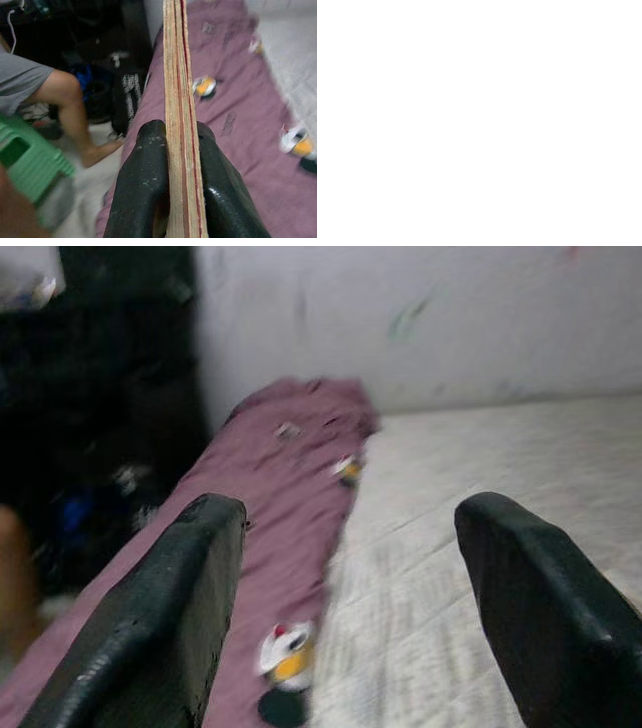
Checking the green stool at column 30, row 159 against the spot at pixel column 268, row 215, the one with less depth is the spot at pixel column 268, row 215.
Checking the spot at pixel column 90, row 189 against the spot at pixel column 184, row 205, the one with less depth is the spot at pixel column 184, row 205.
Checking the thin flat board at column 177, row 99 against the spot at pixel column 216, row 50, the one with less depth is the thin flat board at column 177, row 99.
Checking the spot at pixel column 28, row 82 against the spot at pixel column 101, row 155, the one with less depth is the spot at pixel column 28, row 82.
